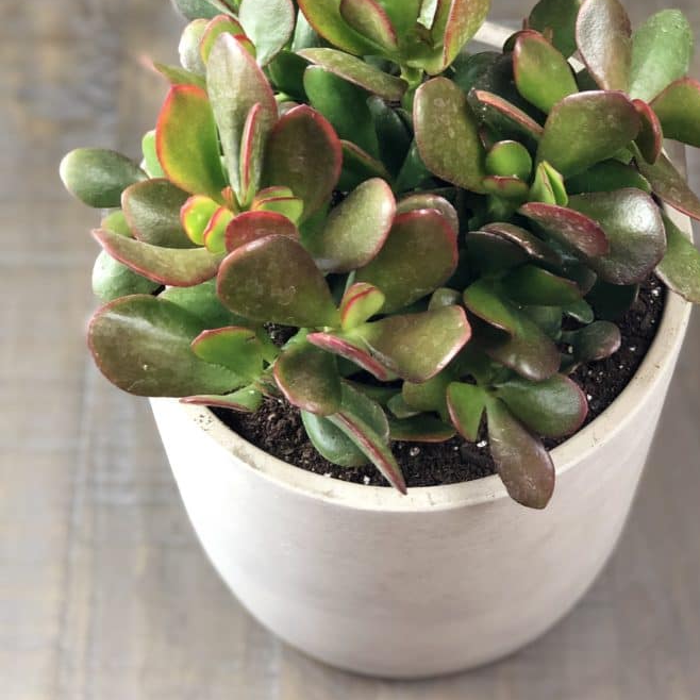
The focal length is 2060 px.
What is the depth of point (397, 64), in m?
0.565
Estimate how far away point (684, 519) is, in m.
0.786
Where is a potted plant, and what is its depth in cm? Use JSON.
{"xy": [401, 271], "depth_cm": 52.4}
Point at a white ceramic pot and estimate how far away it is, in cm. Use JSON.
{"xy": [414, 540], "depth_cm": 58.6}
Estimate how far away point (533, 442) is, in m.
0.547
